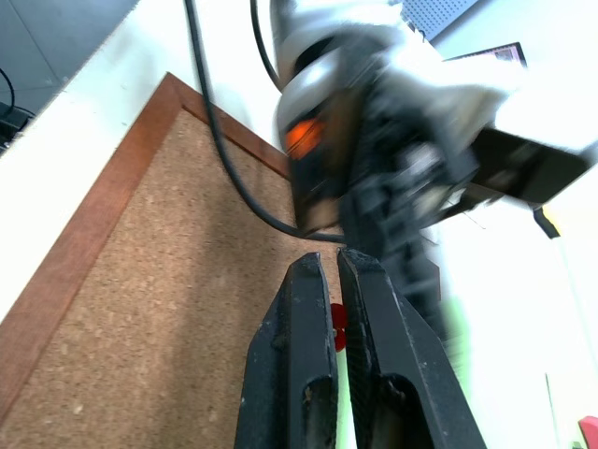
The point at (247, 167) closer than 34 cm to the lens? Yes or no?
yes
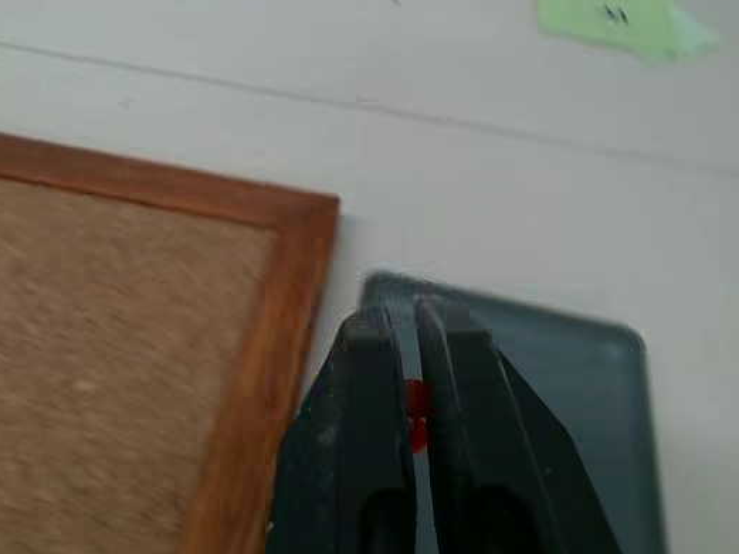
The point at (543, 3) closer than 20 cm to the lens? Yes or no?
no
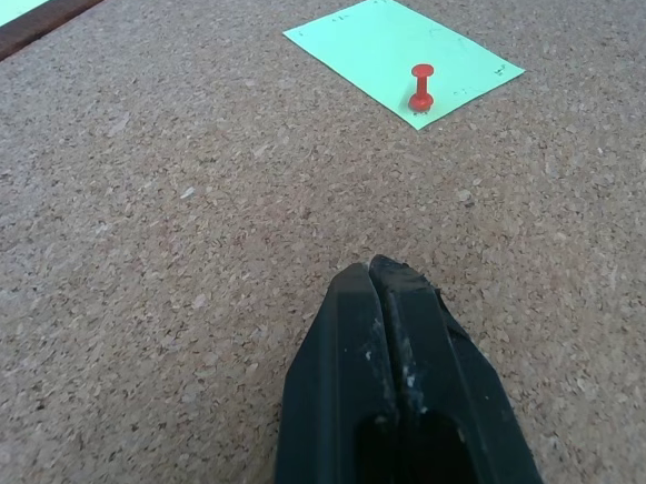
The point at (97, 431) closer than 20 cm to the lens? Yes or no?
yes
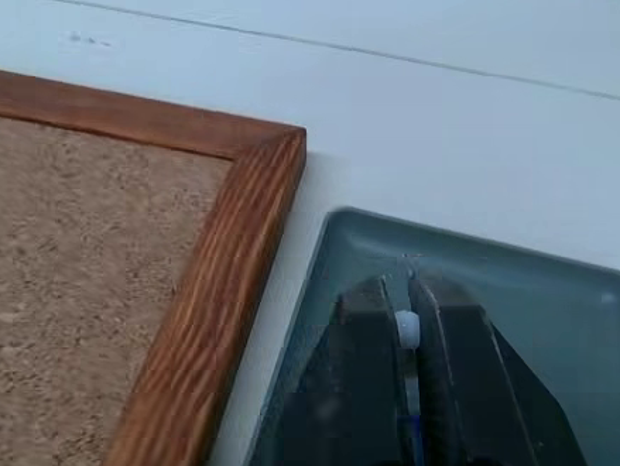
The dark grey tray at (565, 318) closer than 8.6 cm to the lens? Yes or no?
no
